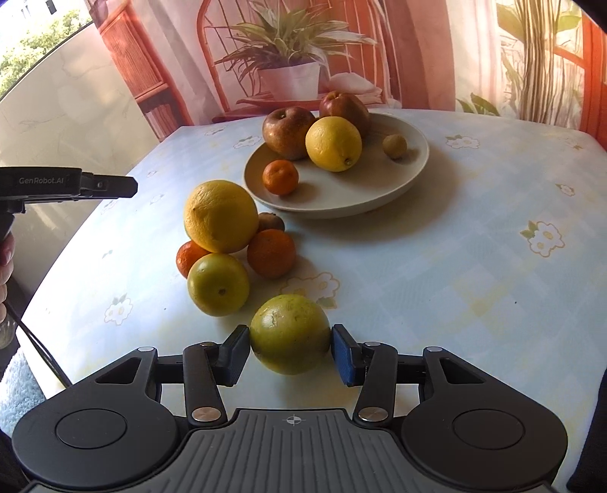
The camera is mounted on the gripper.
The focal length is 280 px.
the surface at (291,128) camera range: 27.8 cm
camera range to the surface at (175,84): 59.0 cm
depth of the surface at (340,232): 23.4 cm
